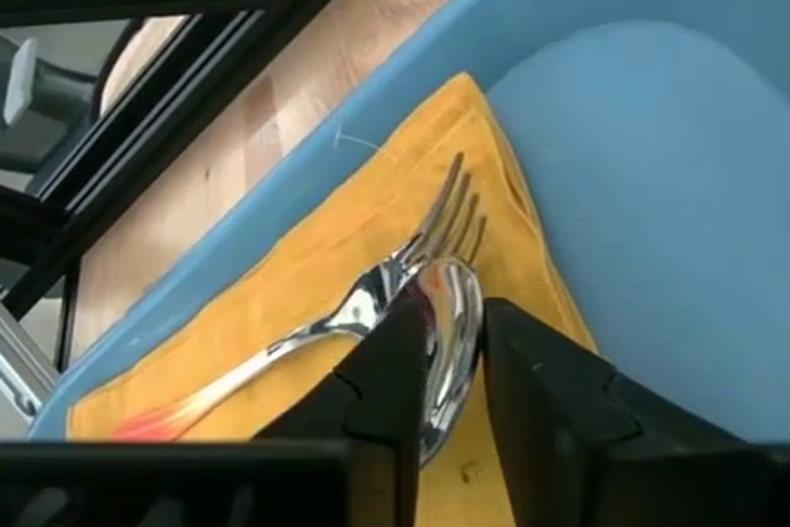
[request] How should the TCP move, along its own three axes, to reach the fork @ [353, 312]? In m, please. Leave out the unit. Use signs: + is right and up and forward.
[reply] -0.022, -0.027, 0.051
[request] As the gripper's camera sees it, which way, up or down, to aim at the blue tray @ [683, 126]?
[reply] up
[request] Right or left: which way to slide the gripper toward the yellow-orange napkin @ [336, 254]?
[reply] left
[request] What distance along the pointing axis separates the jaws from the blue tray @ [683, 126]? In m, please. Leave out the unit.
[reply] 0.037
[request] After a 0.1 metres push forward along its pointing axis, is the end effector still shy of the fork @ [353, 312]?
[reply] nope
